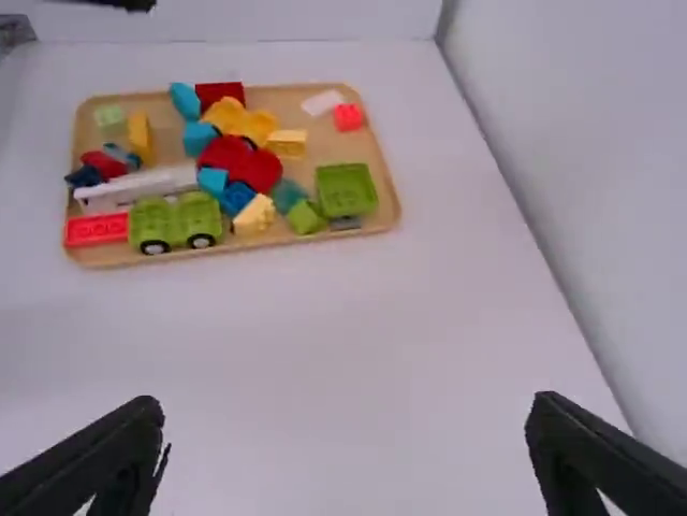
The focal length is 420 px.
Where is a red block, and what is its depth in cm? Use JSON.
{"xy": [210, 91], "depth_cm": 56.4}
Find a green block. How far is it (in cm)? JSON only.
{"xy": [347, 192], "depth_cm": 48.5}
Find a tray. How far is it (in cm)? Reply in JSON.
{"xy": [330, 147], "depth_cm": 56.9}
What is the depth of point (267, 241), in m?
0.47
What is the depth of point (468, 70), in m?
0.69
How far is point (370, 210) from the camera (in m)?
0.48
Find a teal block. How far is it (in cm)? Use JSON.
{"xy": [185, 99], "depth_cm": 53.8}
